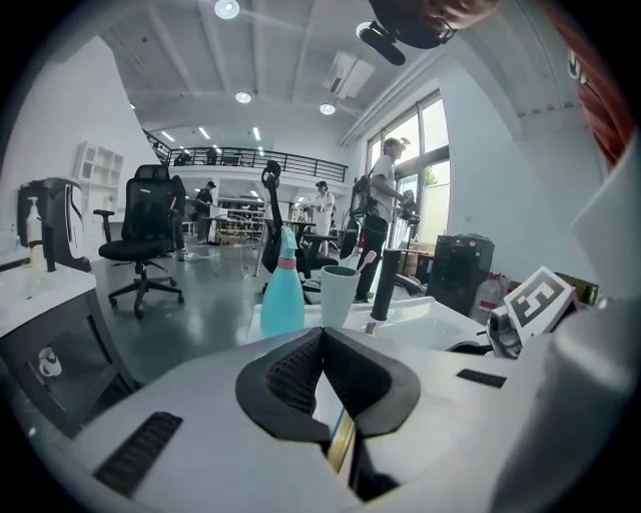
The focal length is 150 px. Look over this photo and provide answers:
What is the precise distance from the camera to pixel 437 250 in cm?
170.2

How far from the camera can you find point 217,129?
4456mm

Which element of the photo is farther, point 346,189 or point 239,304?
point 346,189

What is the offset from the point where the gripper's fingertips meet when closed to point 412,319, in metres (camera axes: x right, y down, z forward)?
(0.245, 0.128, 0.254)

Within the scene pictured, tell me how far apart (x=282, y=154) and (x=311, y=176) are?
1499mm

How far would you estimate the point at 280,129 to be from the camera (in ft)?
16.597

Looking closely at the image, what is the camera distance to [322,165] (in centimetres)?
586.5

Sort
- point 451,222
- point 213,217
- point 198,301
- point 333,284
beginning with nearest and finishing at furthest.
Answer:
point 333,284 → point 198,301 → point 451,222 → point 213,217

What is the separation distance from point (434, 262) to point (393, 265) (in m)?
1.947

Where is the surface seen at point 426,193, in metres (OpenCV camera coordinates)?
(2.473, -1.403, 2.998)

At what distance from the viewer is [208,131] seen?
4383 mm

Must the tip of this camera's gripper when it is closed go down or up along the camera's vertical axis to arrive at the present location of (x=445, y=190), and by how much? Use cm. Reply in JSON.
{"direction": "up", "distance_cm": 138.4}

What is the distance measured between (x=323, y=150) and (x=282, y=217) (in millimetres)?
5281

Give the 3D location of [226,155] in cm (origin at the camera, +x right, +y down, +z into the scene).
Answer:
(-390.4, -409.9, 510.1)

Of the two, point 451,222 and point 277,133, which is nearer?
point 451,222

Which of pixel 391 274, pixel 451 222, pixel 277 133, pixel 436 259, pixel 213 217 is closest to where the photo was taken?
pixel 391 274

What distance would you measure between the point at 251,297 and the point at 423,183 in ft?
13.364

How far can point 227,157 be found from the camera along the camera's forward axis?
506.5 centimetres

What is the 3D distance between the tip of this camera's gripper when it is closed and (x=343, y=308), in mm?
198

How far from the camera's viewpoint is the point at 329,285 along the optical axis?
0.289 m

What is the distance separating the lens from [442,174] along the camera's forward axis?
2562 mm

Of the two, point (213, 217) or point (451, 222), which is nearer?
point (451, 222)

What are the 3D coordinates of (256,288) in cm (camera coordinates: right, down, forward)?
(-70.4, 38.2, 159.0)

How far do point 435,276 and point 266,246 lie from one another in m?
2.037

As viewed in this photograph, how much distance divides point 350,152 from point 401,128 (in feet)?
9.141

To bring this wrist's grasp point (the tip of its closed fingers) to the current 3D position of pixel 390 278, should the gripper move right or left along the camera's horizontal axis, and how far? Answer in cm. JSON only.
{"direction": "right", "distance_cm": 15.6}

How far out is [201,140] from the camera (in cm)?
449.0
